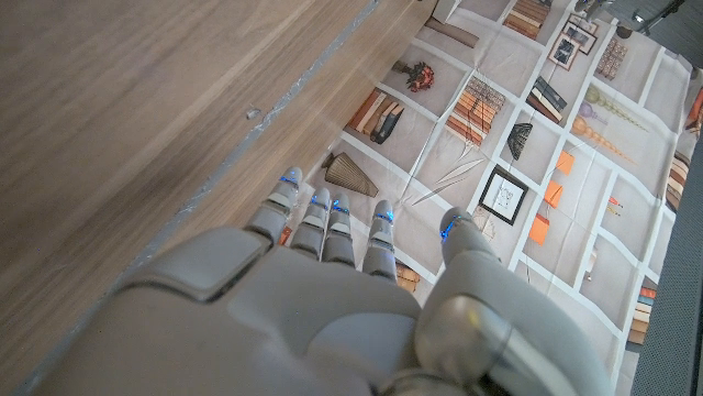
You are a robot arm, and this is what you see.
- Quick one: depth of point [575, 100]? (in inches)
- The depth is 27.1 in.
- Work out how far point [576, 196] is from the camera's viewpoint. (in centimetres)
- The depth is 62.2 cm.
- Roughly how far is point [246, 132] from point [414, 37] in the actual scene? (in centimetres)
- I get 63.2 cm.
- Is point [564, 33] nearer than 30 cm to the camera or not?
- Nope.
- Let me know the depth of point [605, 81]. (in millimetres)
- Its depth is about 718 mm.
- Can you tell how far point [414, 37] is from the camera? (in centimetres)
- It's 68.2 cm away.
